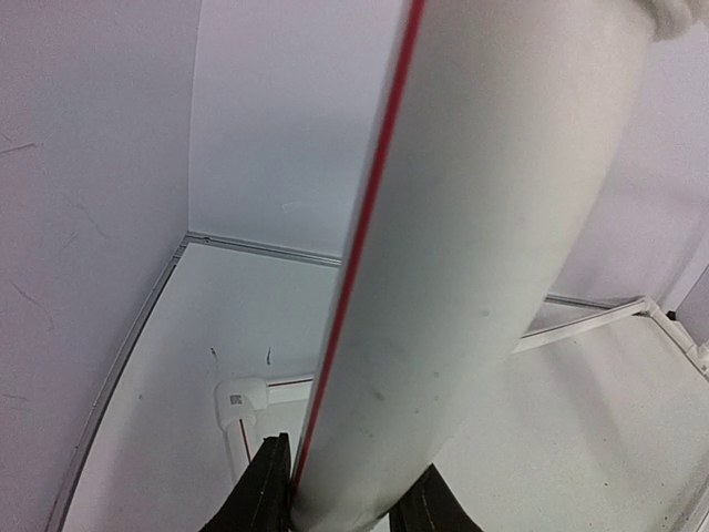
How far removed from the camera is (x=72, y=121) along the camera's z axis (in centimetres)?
21.8

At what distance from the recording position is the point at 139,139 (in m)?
0.337

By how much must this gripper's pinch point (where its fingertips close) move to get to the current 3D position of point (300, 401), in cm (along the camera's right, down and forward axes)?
(-4.6, 9.6, 27.7)

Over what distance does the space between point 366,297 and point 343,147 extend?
0.489 metres

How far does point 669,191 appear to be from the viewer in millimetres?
538

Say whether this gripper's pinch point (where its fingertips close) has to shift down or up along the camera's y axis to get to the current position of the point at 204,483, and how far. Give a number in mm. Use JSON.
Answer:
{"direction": "down", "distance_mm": 144}

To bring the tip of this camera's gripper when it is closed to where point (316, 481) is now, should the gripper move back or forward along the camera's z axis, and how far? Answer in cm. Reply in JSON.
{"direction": "back", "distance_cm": 2.6}

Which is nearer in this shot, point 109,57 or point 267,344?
point 109,57

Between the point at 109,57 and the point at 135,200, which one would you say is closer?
the point at 109,57

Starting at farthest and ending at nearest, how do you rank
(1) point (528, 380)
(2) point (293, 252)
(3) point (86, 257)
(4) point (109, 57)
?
(2) point (293, 252), (1) point (528, 380), (3) point (86, 257), (4) point (109, 57)

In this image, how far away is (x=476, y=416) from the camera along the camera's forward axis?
0.395m

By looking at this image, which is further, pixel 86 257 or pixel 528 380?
pixel 528 380

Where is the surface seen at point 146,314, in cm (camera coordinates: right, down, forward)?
(-23.9, 6.6, 40.9)

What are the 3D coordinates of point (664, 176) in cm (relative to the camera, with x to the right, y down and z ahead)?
(60.1, -15.5, 52.2)

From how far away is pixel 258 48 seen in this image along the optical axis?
0.427m

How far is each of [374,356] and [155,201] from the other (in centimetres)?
44.1

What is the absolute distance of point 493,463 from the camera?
1.131ft

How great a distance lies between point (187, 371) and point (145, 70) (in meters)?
0.315

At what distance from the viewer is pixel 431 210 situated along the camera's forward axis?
0.043 meters

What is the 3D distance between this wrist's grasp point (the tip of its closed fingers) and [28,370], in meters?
0.255

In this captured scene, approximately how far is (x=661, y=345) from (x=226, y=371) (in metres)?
0.821

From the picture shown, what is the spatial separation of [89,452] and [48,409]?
0.228 ft

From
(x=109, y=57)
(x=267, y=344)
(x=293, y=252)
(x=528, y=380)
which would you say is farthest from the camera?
(x=293, y=252)

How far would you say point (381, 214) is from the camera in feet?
0.155

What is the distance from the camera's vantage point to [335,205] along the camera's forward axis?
564mm

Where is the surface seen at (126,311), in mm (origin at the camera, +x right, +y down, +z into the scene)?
(-247, 60, 376)

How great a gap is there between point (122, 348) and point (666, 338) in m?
0.992
